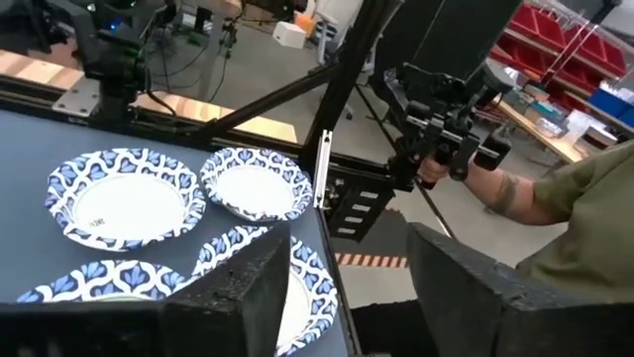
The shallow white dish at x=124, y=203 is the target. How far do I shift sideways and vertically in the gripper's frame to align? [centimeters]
28.3 centimeters to the left, 12.5 centimeters down
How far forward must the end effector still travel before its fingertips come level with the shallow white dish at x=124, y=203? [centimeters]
30.7 centimeters
